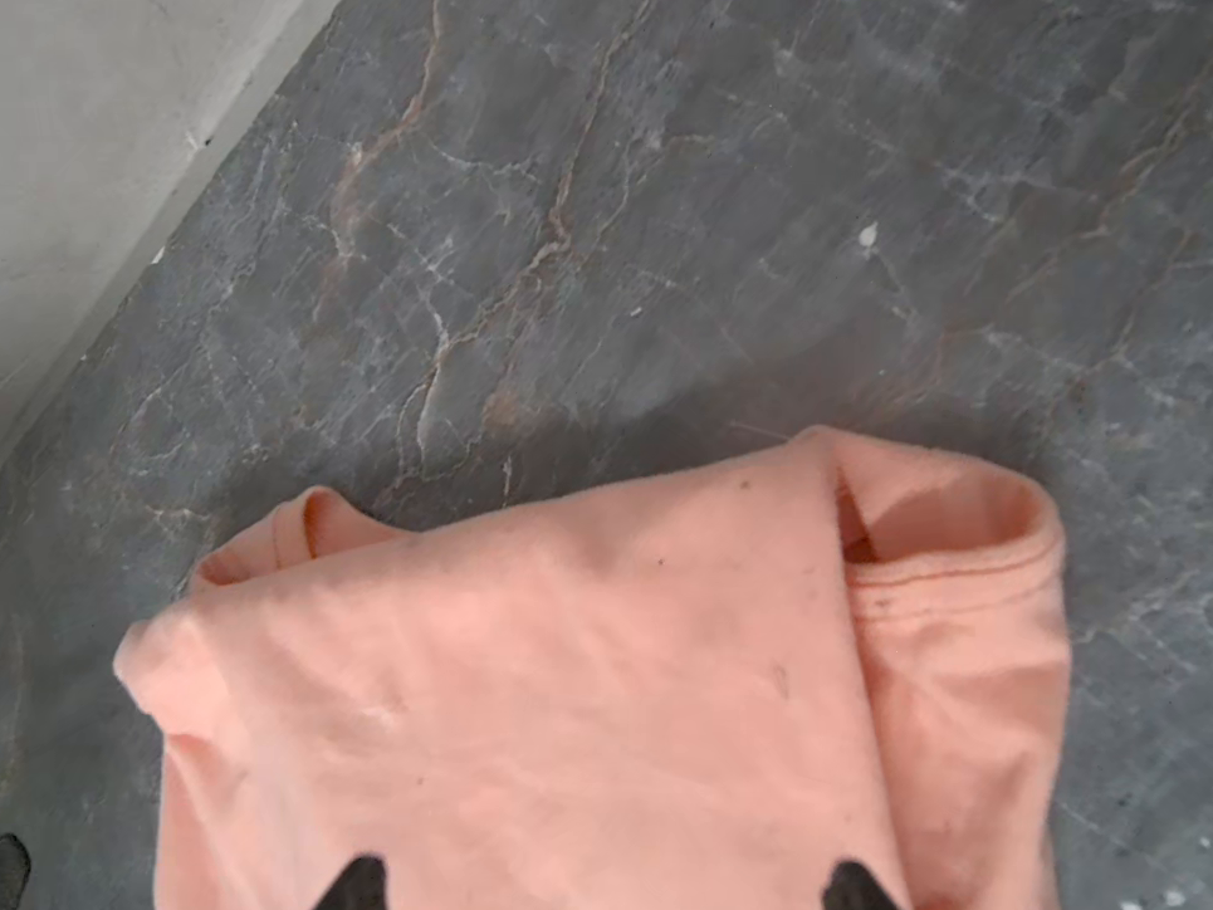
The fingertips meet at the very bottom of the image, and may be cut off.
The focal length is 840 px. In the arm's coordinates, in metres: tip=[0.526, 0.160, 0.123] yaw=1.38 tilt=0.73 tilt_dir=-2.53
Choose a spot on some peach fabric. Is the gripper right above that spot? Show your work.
Peach fabric: at (630, 699)
Going straight down, the gripper lands at: (828, 697)
Offset right in the image ≈ -0.045 m
Offset up in the image ≈ -0.007 m
Image right, in the arm's axes = (cos(yaw), sin(yaw)) = (cos(1.38), sin(1.38)) = (0.190, 0.982)
Image up, in the arm's axes = (-sin(yaw), cos(yaw)) = (-0.982, 0.190)
Move = offset right × image right + offset up × image up = -0.045 × (0.190, 0.982) + (-0.007) × (-0.982, 0.190) = (-0.002, -0.046) m
New position = tip + move = (0.526, 0.160) + (-0.002, -0.046) = (0.524, 0.114) m
Distance to move = √((-0.002)² + (-0.046)²) = 0.046 m
Lined up (within 0.02 m)? 0.046 ≥ 0.02, so no
